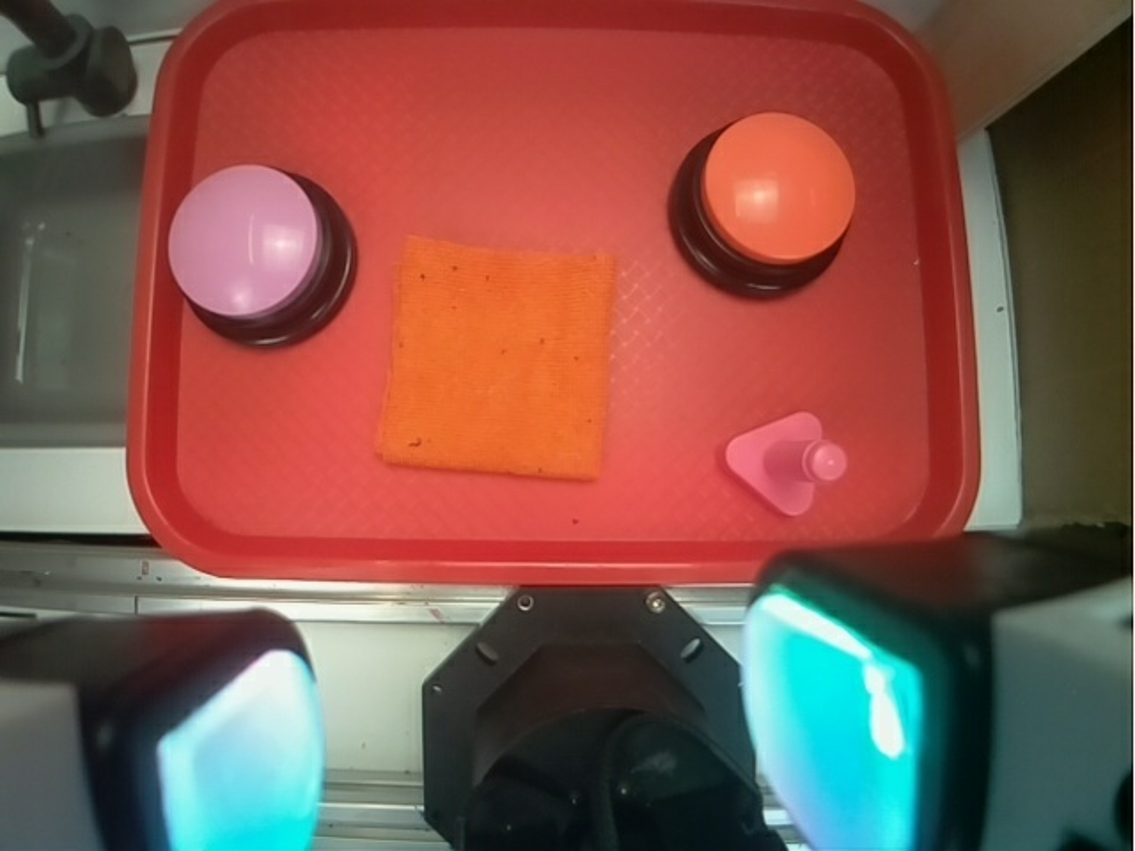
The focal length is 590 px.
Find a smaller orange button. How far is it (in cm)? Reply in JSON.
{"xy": [774, 187], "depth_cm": 25.4}
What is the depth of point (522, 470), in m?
0.272
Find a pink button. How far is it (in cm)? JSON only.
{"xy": [247, 240], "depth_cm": 25.2}
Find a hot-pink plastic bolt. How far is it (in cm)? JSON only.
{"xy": [790, 463], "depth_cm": 26.6}
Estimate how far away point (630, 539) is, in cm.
27.8
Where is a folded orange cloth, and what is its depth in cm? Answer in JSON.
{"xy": [500, 357], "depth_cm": 27.0}
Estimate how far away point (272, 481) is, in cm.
27.8
